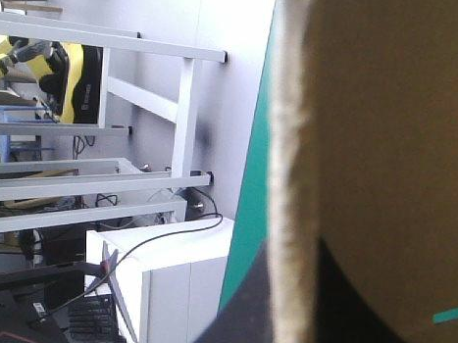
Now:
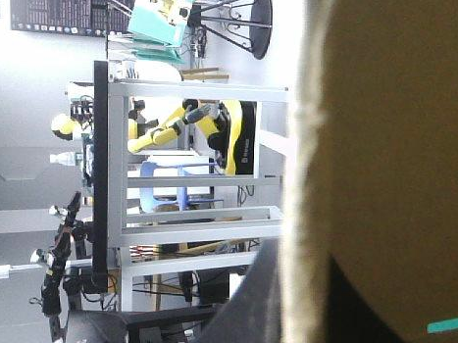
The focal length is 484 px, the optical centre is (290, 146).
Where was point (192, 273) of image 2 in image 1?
[34, 231]
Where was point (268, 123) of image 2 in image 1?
[115, 69]
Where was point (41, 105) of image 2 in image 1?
out of view
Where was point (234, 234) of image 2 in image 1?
[88, 188]
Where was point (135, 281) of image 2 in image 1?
out of view
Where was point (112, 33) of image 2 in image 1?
out of view
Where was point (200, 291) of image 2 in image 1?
[44, 248]
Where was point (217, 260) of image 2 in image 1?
[63, 217]
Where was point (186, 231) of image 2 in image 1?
[33, 186]
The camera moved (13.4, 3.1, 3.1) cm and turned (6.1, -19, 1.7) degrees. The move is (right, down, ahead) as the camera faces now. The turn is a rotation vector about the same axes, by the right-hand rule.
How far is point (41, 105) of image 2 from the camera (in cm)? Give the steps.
Match in image 1: out of view, so can't triangulate
Depth by eye ≈ 581.9 cm
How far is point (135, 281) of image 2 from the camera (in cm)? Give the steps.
Match in image 1: out of view, so can't triangulate
Depth by eye ≈ 250.1 cm
